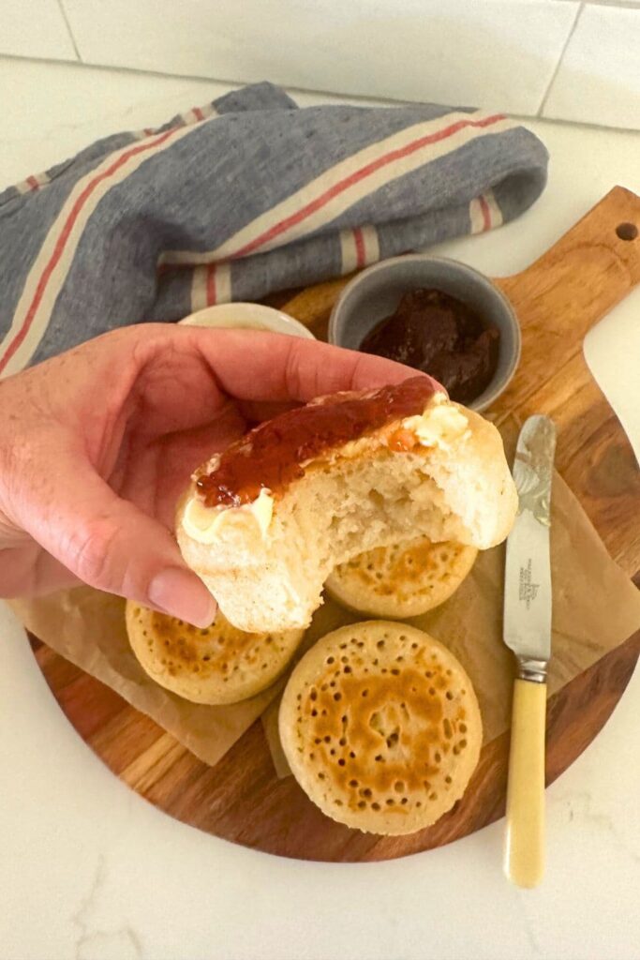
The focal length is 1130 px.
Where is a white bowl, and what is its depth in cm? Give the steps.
Position in the image: (247, 319)
Edges: (181, 320), (310, 330)
Size in the image = √((310 − 181)² + (330 − 320)²) = 129 px
Real size ≈ 5.7 cm
Depth = focal length × real size ÷ size in the image = 1130 × 5.7 ÷ 129 = 49.9 cm
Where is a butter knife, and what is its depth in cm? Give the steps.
Position in the image: (529, 646)
Edges: (522, 884), (537, 415)
Size in the image = √((537 − 522)² + (884 − 415)²) = 469 px
Real size ≈ 19.4 cm
Depth = focal length × real size ÷ size in the image = 1130 × 19.4 ÷ 469 = 46.7 cm
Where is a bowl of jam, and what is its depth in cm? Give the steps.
Position in the image: (433, 324)
Edges: (345, 288), (517, 359)
Size in the image = √((517 − 345)² + (359 − 288)²) = 186 px
Real size ≈ 8.1 cm
Depth = focal length × real size ÷ size in the image = 1130 × 8.1 ÷ 186 = 49.2 cm
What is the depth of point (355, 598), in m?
0.469
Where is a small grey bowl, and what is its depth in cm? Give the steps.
Position in the image: (427, 275)
Edges: (347, 286), (519, 330)
Size in the image = √((519 − 347)² + (330 − 286)²) = 178 px
Real size ≈ 7.8 cm
Depth = focal length × real size ÷ size in the image = 1130 × 7.8 ÷ 178 = 49.5 cm
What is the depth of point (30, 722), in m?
0.473
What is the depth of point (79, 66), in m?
0.587
